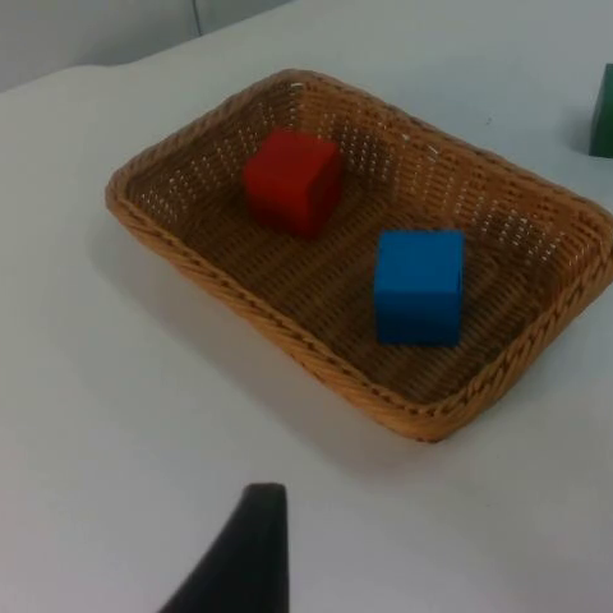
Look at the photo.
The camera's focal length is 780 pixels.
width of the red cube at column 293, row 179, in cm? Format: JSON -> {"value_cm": 7.2}
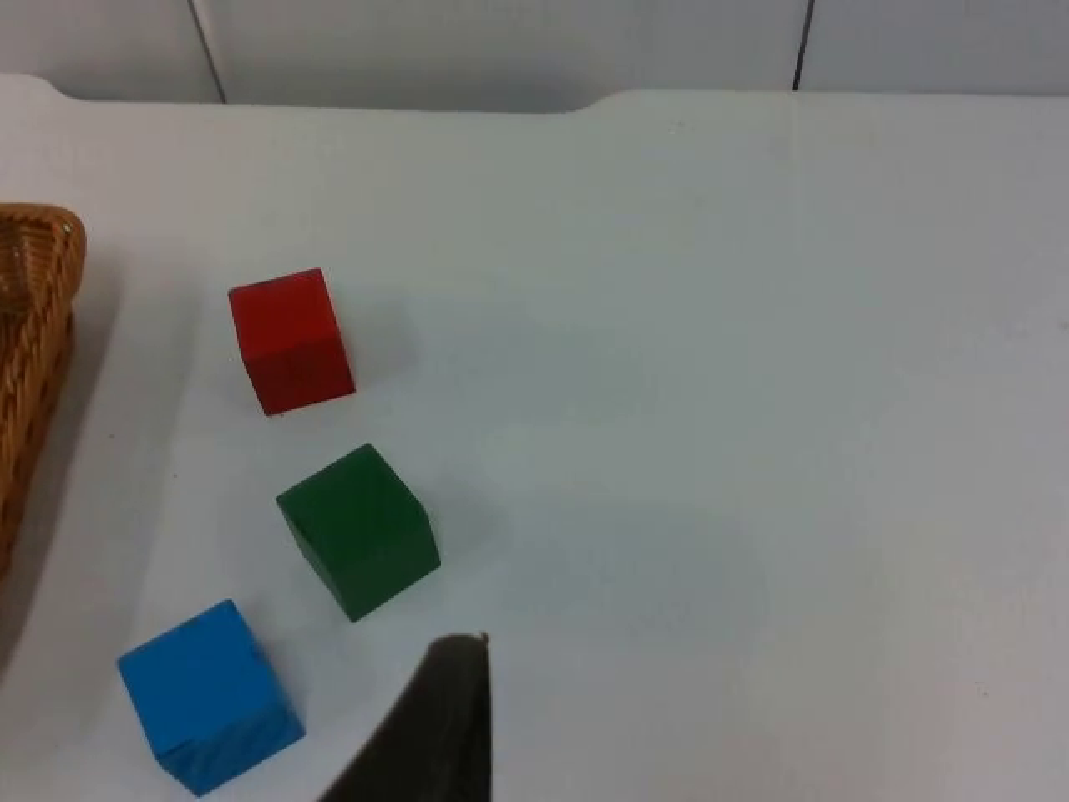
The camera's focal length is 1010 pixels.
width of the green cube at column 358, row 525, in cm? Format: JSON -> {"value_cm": 5.2}
